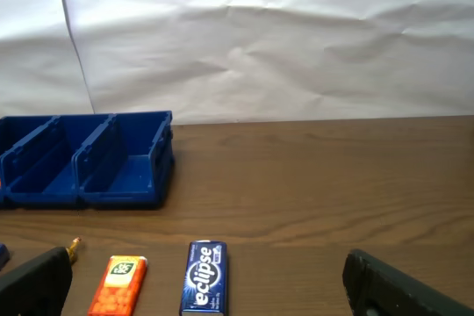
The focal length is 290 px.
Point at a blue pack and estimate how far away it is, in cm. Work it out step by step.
Pixel: (204, 290)
Edge pixels: (184, 278), (226, 278)
Span in pixels = 226 − 184 = 42 px
Real span ≈ 3.8 cm
Depth = focal length × real span / span in pixels = 290 × 3.8 / 42 = 26.2 cm
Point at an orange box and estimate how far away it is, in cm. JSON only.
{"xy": [115, 299], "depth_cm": 25.4}
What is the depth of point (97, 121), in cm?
48.3
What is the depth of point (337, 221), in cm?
34.6
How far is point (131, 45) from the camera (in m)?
0.54
